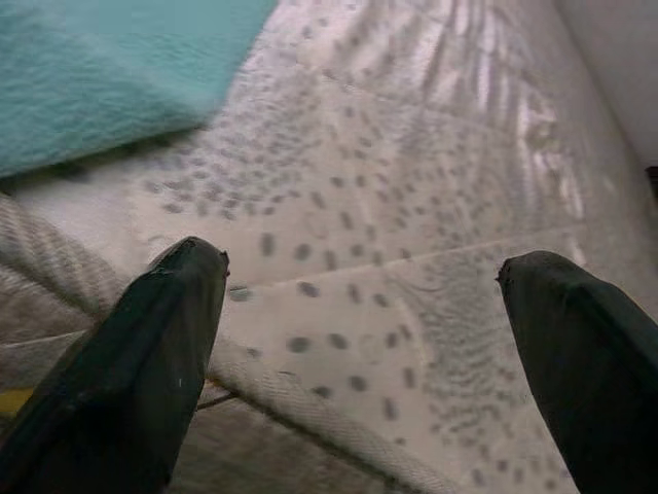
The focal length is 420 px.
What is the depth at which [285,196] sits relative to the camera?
153 mm

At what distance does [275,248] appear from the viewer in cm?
14.2

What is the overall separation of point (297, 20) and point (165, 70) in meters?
0.095

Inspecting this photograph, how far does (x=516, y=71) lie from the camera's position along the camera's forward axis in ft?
1.602

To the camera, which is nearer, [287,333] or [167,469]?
[167,469]

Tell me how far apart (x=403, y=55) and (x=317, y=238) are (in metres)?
0.169

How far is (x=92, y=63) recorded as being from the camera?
10.7cm

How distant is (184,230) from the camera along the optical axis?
0.390 feet

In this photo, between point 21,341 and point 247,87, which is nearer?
point 21,341

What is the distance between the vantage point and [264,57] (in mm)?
168

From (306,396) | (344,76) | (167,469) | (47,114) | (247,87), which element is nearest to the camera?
(167,469)

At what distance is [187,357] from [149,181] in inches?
2.33

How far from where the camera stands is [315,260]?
15.4cm

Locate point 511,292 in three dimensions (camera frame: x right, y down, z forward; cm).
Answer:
(4.3, 1.1, 9.8)

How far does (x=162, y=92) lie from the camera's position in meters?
0.121

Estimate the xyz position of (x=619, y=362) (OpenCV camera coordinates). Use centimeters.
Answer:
(4.3, 1.7, 6.2)

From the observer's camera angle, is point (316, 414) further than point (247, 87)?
No

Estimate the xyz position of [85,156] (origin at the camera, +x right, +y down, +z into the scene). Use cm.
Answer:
(-6.2, -2.2, 10.6)

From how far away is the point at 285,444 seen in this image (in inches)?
4.79

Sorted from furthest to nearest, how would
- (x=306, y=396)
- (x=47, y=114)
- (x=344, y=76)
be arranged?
(x=344, y=76)
(x=306, y=396)
(x=47, y=114)

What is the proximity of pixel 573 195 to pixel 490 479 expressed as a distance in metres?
0.404
